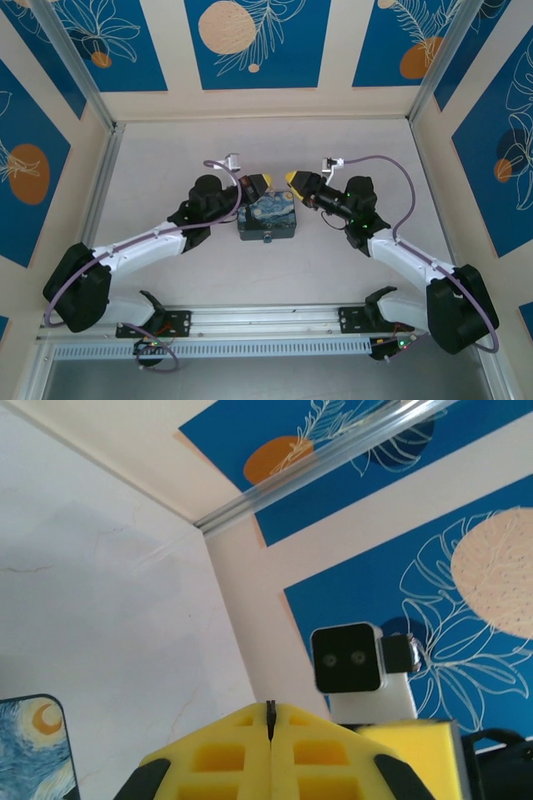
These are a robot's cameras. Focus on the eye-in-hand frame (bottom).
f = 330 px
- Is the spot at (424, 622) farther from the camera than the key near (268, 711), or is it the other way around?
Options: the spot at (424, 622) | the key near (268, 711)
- the spot at (424, 622)
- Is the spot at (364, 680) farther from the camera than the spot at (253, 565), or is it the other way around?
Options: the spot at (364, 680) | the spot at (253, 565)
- the spot at (253, 565)
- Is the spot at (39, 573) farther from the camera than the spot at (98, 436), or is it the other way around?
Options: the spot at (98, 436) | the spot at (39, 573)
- the spot at (98, 436)
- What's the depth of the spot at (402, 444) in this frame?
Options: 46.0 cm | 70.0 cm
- 70.0 cm
